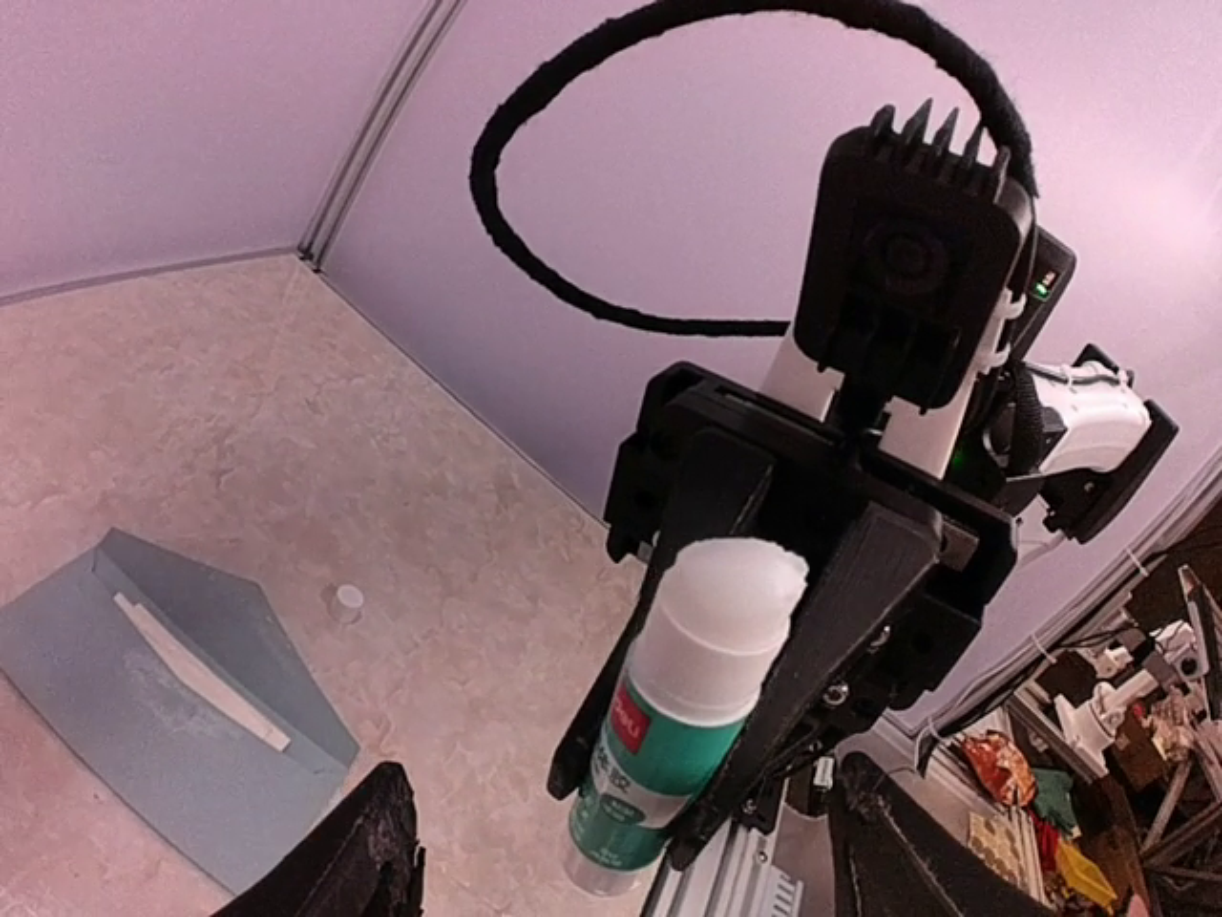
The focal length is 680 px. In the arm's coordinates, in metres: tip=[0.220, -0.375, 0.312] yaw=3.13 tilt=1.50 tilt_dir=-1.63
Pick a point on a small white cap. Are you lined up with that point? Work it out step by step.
Small white cap: at (715, 631)
Going straight down, the gripper lands at: (621, 793)
Error right in the image ≈ -0.010 m (measured in the arm's xy plane; from this camera angle, the point appears right of the landing spot)
Error up in the image ≈ 0.002 m
Image right, in the arm's axes = (cos(yaw), sin(yaw)) = (cos(3.13), sin(3.13)) = (-1.000, 0.012)
Image up, in the arm's axes = (-sin(yaw), cos(yaw)) = (-0.012, -1.000)
Move = error right · image right + error up · image up = -0.010 · (-1.000, 0.012) + 0.002 · (-0.012, -1.000) = (0.010, -0.002) m
Goal = tip + move = (0.220, -0.375) + (0.010, -0.002) = (0.230, -0.377) m
Distance to move = √(0.010² + (-0.002)²) = 0.010 m
Lined up (within 0.02 m)? 0.010 < 0.02, so yes
